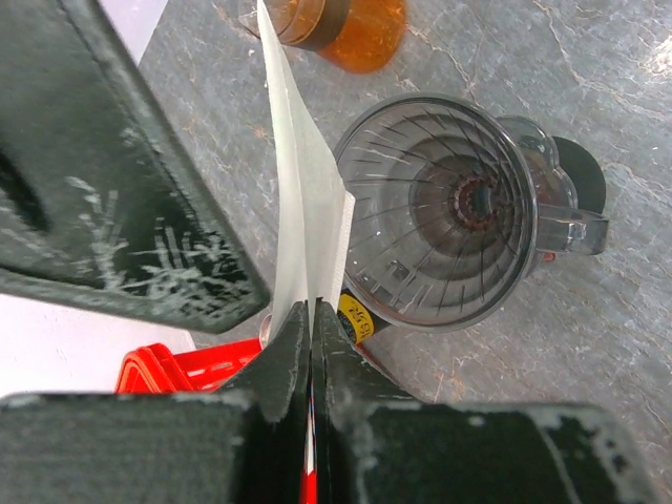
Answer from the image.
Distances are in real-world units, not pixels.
- Can you measure the point at 482,149 to the point at 536,390?
- Approximately 25.8 centimeters.
- Give me the range from the camera to the point at 635,322.
- Approximately 33.5 centimeters.
- Give me the direct distance from the point at 665,460 to the point at 161,195.
- Approximately 41.0 centimeters.
- The point at 665,460 is how far from the camera?
- Approximately 33.7 centimeters.
- Does the point at 161,195 sit beyond the 10 centimeters mark from the camera? Answer yes or no.
- No.
- Estimate the camera's range to the point at 536,390.
- Approximately 38.1 centimeters.
- i need the depth for the point at 340,387
- Approximately 7.7 centimeters.
- Compute the depth of the point at 482,149 in camera coordinates.
- Approximately 20.5 centimeters.
